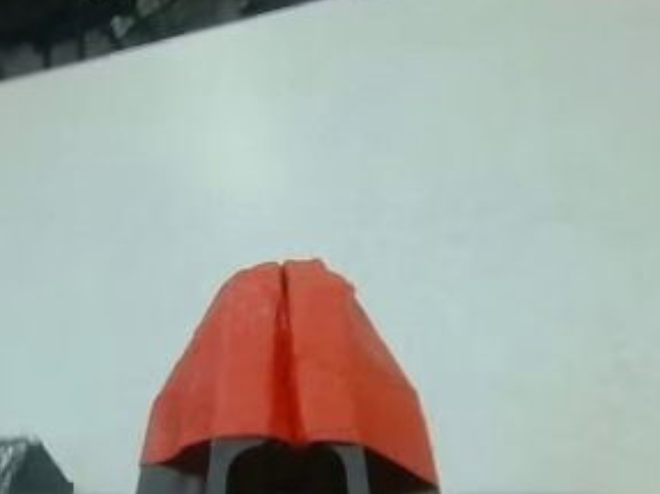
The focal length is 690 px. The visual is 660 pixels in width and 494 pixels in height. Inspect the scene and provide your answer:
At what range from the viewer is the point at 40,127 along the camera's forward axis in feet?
1.879

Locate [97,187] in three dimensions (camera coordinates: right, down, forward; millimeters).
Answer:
(-144, -37, 426)

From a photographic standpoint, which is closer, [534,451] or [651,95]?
[534,451]

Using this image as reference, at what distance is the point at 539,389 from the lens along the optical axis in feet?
0.631

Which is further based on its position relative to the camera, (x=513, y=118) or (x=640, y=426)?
(x=513, y=118)

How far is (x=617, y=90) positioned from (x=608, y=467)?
0.239m

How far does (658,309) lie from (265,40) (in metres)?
0.479

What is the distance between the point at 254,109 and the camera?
18.65 inches

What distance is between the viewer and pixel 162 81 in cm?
59.7

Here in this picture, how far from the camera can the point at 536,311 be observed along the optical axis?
0.223 metres

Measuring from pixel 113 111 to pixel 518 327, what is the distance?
0.433m

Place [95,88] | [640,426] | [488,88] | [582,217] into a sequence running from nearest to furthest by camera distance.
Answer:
[640,426] < [582,217] < [488,88] < [95,88]

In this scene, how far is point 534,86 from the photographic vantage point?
1.259 feet

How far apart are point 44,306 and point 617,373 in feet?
0.789

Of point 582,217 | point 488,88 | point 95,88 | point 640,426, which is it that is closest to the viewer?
point 640,426

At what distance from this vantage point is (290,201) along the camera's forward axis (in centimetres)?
34.0

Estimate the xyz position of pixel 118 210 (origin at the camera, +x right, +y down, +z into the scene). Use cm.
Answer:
(-12.0, -2.1, 38.7)

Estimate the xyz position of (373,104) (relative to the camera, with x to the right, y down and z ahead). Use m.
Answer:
(0.025, -0.083, 0.425)

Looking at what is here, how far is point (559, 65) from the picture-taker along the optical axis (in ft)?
1.316

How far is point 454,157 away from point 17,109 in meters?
0.481

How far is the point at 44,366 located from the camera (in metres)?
0.264

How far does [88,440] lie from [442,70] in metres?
0.318

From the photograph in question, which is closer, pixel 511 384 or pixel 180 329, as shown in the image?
pixel 511 384
